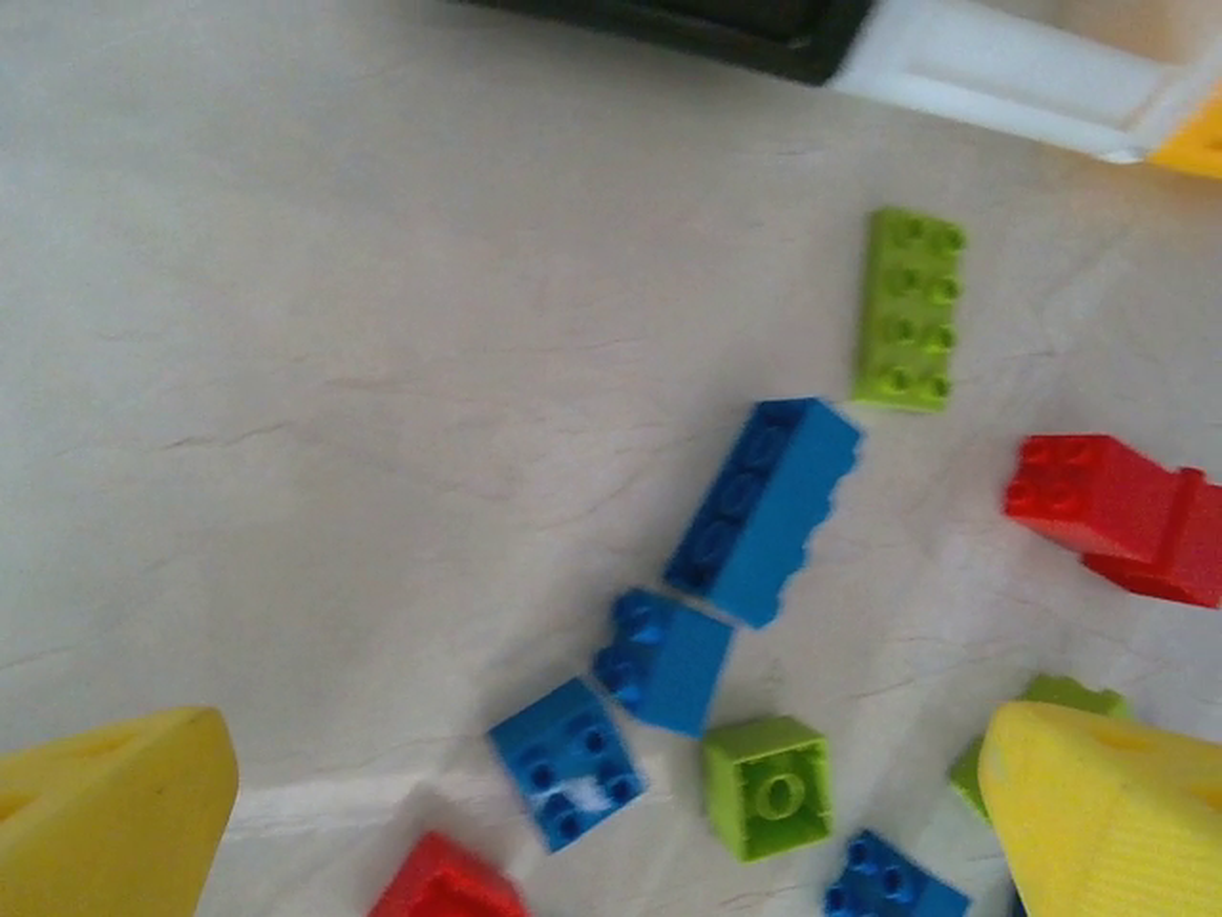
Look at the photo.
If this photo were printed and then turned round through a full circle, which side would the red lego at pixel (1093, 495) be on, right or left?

right

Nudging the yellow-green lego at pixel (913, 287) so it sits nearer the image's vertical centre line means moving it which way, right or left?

left

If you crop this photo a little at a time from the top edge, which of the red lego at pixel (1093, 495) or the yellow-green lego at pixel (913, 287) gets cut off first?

the yellow-green lego

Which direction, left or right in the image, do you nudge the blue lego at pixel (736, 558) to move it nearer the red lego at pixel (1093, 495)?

right

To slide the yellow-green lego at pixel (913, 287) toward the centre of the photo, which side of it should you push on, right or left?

right

